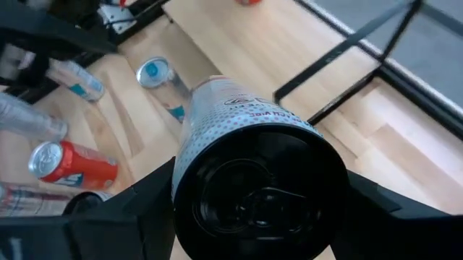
Prompt: which way does the silver beverage can near column 158, row 78 need to move to get to the drink can near column 68, row 165? left or right? Answer in JSON.
Response: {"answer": "left"}

Prompt: Is the width of the drink can near column 68, row 165 larger than 3.8 centimeters? Answer in JSON.
Response: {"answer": true}

Prompt: Looking at the picture, is the drink can near column 68, row 165 down or up from the silver beverage can near column 158, row 78? Just say which. Answer in JSON.
Response: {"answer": "down"}

